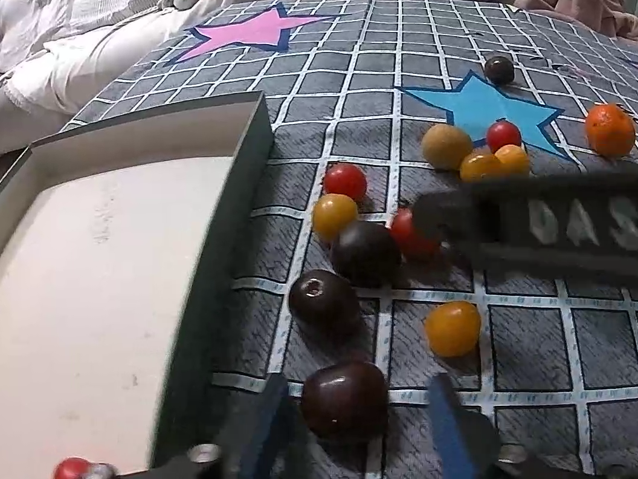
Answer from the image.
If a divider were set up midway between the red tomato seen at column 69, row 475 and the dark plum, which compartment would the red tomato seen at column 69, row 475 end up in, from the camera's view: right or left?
Left

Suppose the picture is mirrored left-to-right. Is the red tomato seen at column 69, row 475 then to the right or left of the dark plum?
Right

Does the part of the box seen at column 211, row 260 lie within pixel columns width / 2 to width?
No

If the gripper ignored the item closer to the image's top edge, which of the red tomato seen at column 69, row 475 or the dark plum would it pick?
The red tomato

